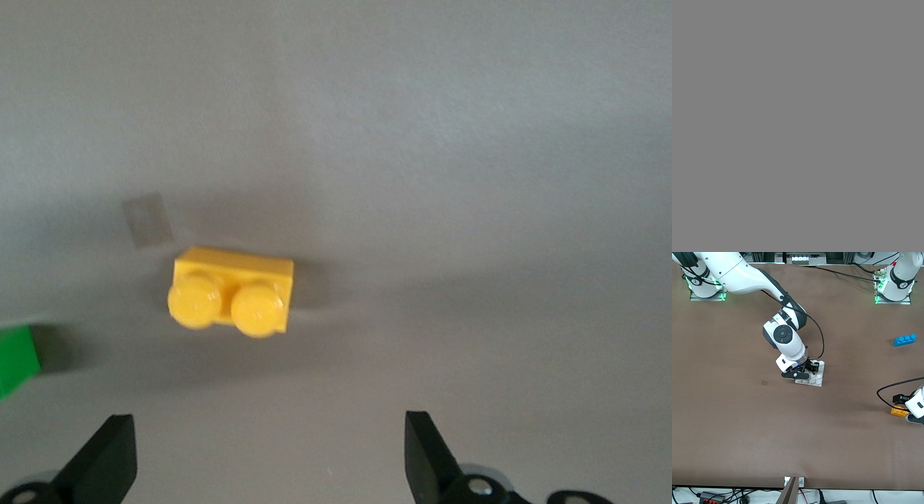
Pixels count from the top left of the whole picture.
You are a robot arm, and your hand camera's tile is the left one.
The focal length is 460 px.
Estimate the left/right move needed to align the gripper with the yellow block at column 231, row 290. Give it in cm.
2.6 cm left
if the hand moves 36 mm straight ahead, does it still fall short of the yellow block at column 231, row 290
yes
